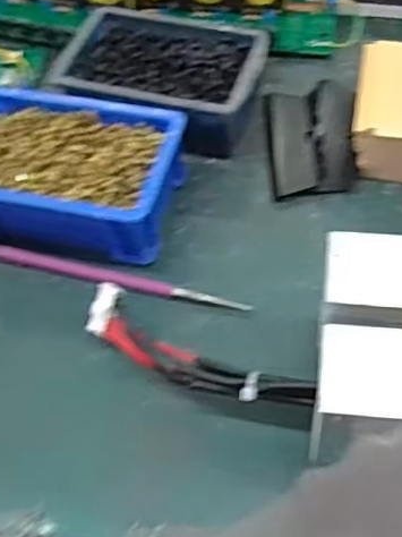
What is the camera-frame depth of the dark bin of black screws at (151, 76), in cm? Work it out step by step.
Edges: (58, 55), (248, 119)
Physical span parallel to the image plane ≈ 15.4 cm
Apparent span = √((248 - 58)² + (119 - 55)²) = 200 px
Focal length ≈ 660 px
Distance = focal length × physical span / apparent span = 660 × 15.4 / 200 = 50.8 cm
